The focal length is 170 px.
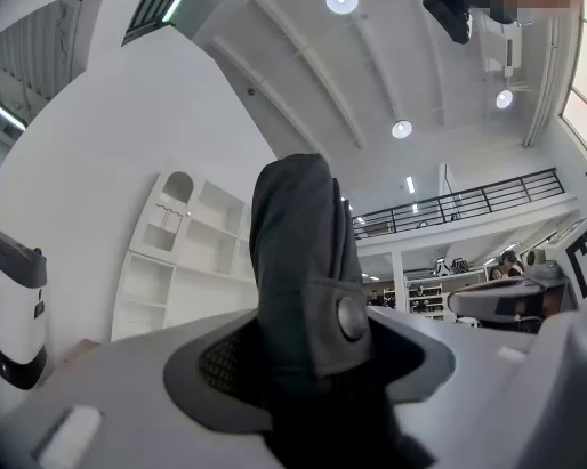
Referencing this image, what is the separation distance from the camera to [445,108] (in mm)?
3243

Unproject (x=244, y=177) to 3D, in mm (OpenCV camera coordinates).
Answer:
(-529, -608, 1781)

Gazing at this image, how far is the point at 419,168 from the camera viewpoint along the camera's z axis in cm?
528.0

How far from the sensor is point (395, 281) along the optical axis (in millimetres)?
3799

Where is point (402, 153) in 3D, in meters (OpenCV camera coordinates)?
(3.860, -2.901, 5.056)

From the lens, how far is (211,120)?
1501mm

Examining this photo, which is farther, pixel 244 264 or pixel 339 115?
pixel 339 115

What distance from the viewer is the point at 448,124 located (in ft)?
11.93

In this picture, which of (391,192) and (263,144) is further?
(391,192)

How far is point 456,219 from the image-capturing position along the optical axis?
10.649 feet

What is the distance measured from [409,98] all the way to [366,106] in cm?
133.4

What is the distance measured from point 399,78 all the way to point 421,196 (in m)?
4.71

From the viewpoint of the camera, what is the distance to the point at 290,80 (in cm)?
375.8

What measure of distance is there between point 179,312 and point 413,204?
17.705 feet

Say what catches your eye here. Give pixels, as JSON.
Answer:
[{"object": "dark column", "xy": [299, 244]}, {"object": "round snap button", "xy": [348, 315]}]

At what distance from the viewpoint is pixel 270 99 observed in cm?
417.0

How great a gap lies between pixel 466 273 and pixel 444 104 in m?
4.84

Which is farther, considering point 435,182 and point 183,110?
point 435,182
